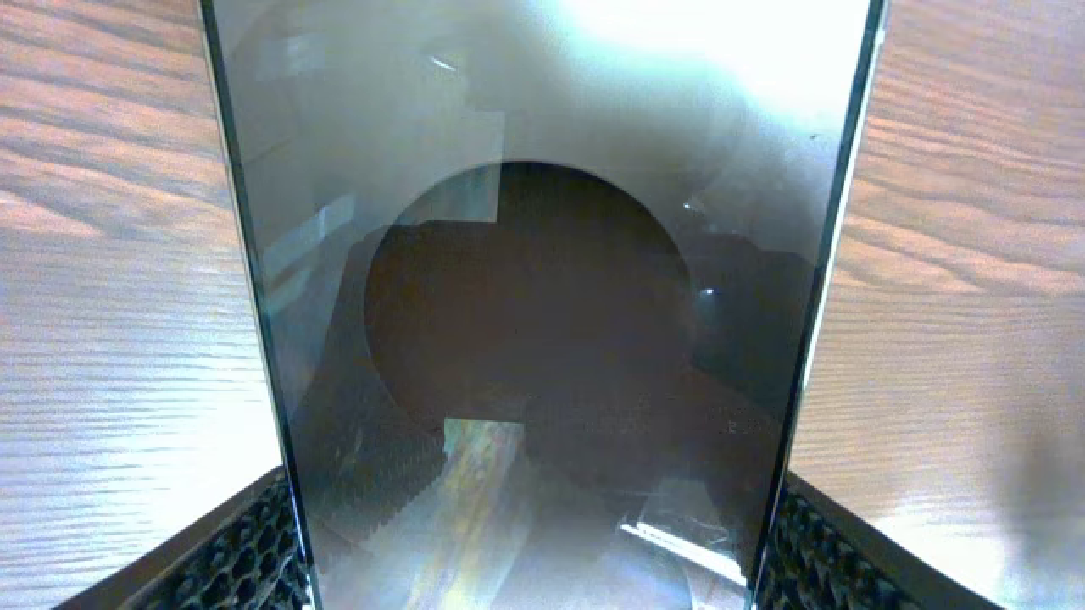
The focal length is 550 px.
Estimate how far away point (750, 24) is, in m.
0.061
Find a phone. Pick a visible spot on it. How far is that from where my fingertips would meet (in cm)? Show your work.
Where the fingertips would meet: pixel (541, 500), depth: about 9.5 cm
Phone: pixel (539, 175), depth: about 6.8 cm
Forward = object depth - fingertip depth = 6.8 - 9.5 = -2.7 cm
Right of the fingertips: about 0.0 cm
Down from the fingertips: about -5.0 cm
Total distance = sqrt(forward^2 + right^2 + down^2) = sqrt((-2.7)^2 + 0.0^2 + (-5.0)^2) = 5.7 cm
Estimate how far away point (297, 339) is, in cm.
7.6
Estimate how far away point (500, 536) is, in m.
0.088
